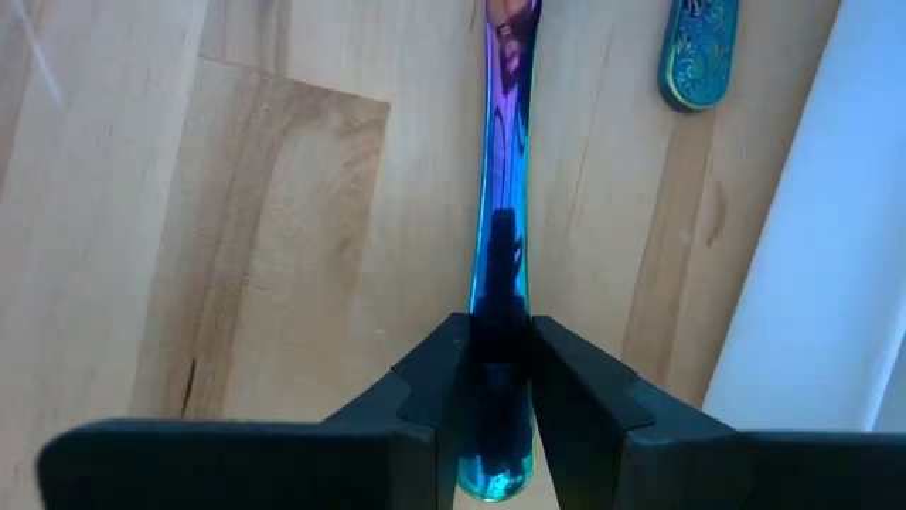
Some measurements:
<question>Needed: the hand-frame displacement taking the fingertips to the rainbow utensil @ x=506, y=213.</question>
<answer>Travel 1 mm to the right, 30 mm up and 4 mm forward.</answer>
